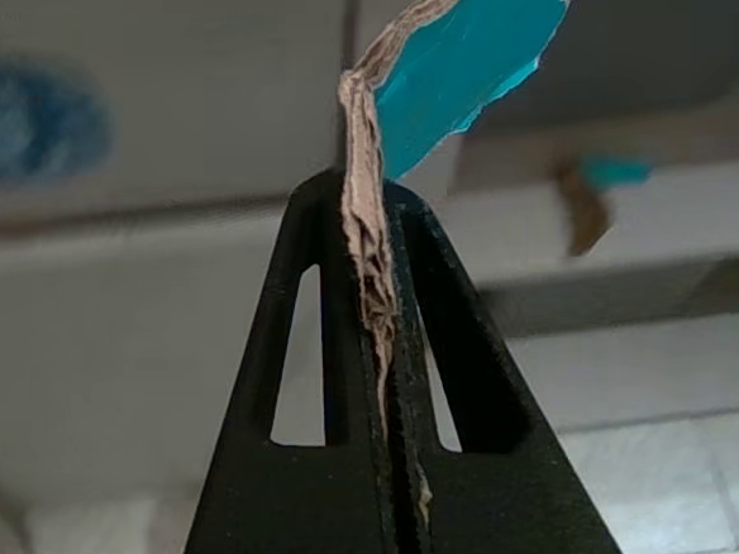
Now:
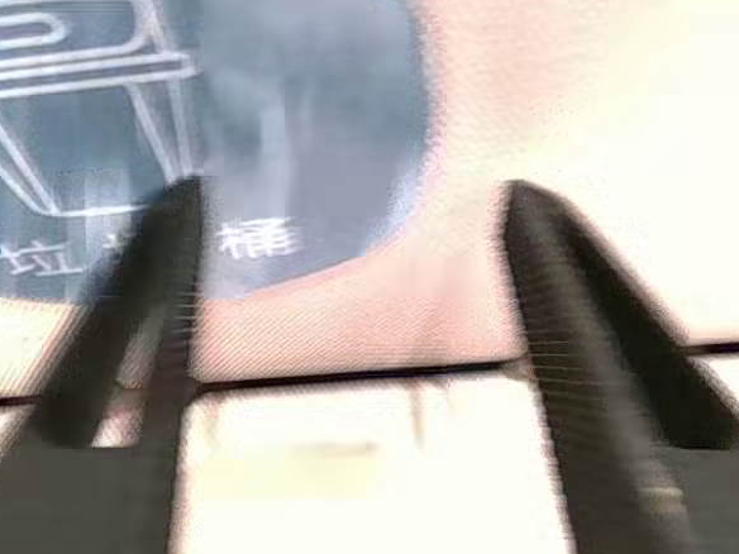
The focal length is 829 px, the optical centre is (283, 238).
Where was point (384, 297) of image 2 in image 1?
[139, 191]
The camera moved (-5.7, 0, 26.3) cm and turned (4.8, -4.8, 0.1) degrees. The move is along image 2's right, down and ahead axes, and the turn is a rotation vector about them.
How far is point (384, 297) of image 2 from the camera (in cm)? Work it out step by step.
Same point in image 1: (139, 191)
Lens distortion: small
Without the rotation = (139, 191) rotated by (-4.8, 4.8, -0.1) degrees = (210, 261)
Parallax in x = 210 - 384 = -174 px
Pixels from centre = 210 - 283 = -73 px
Depth = (focal length · move right - pixels from centre · move ahead) / parallax = (829 · (-5.7) - (-73) · 26.3) / (-174) = (-4725.3 - (-1919.9)) / (-174) = -2805.4 / (-174) = 16.1 cm
